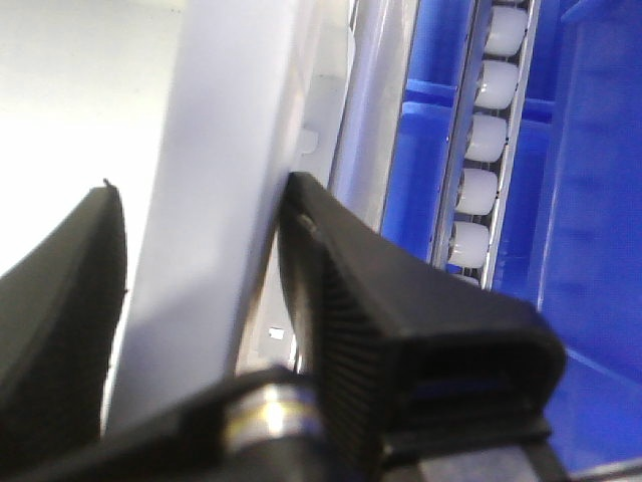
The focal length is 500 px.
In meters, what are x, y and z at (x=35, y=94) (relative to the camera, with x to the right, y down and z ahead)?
(-0.153, -0.070, 0.272)

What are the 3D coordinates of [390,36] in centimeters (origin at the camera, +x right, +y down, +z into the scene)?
(3.8, -9.7, 25.8)

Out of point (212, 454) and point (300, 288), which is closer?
point (212, 454)

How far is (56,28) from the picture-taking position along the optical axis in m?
0.273

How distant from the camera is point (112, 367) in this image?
89mm

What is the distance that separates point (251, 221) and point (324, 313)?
22mm

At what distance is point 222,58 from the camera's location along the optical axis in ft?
0.297

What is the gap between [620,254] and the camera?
0.775 feet

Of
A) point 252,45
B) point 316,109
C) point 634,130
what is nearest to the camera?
point 252,45

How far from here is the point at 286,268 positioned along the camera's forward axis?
0.391 feet

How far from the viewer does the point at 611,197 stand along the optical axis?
0.246m

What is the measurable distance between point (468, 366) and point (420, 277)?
0.017 m

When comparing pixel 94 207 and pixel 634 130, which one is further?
pixel 634 130

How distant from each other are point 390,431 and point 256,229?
1.83 inches

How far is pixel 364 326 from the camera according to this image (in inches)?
2.66

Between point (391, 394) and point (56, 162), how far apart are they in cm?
26.6

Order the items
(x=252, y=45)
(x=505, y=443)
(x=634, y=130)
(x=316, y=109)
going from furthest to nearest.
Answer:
(x=316, y=109)
(x=634, y=130)
(x=252, y=45)
(x=505, y=443)

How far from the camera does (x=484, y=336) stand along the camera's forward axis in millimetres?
60

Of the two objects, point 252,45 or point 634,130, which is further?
point 634,130

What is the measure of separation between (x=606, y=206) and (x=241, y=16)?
8.85 inches

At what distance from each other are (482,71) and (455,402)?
0.280 m

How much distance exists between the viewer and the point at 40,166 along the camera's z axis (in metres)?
0.272

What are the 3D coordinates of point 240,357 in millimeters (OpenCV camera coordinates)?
(-14, 24, 90)
